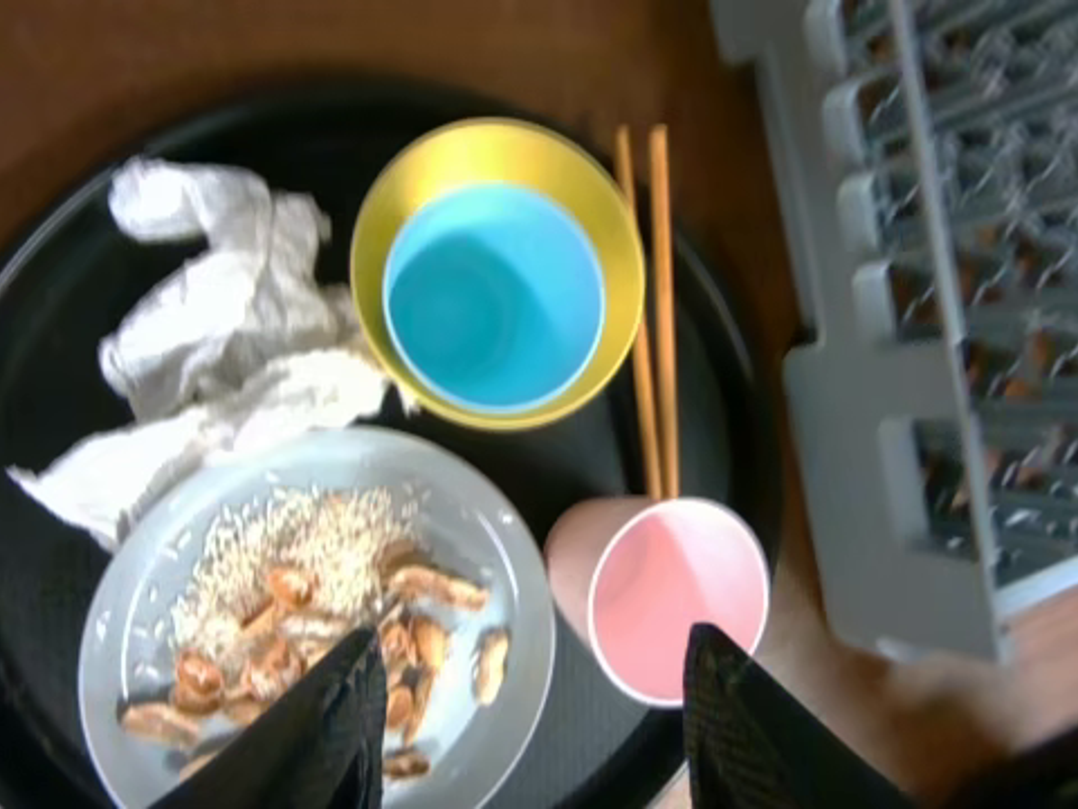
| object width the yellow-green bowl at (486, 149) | 115 millimetres |
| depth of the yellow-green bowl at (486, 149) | 289 millimetres |
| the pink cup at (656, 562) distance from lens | 314 millimetres |
